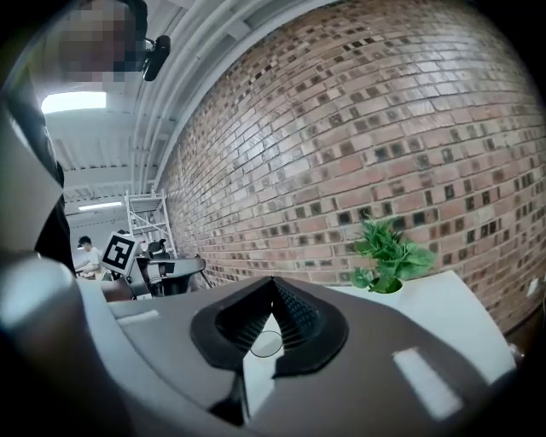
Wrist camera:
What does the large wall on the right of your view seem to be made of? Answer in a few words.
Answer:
Brick
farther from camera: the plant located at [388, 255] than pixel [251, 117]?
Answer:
no
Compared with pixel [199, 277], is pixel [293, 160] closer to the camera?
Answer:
yes
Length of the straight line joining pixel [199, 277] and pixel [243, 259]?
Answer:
96.3 cm
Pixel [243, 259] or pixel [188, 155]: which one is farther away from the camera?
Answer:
pixel [188, 155]
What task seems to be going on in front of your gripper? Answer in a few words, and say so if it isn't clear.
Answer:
Not clear; nothing is visibly being gripped
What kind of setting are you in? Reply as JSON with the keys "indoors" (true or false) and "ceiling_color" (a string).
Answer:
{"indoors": true, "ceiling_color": "white"}
